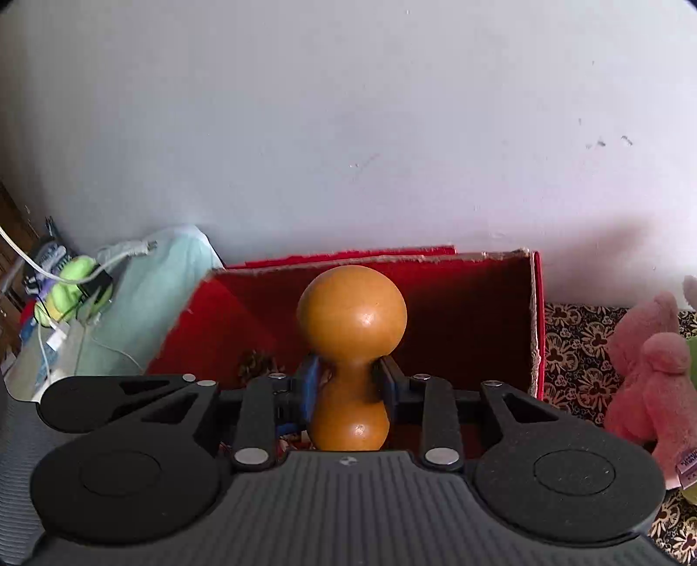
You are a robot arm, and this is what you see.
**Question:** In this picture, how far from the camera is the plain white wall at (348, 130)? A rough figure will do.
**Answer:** 272 mm

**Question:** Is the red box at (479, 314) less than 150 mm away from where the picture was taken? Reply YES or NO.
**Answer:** NO

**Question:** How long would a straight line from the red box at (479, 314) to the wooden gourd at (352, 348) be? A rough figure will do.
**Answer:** 129 mm

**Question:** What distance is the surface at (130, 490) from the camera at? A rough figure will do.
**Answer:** 37 mm

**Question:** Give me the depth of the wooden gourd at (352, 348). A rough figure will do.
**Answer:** 129 mm

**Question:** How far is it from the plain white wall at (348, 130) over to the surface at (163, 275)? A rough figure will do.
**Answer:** 323 mm

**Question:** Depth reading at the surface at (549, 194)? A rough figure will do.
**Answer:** 241 mm

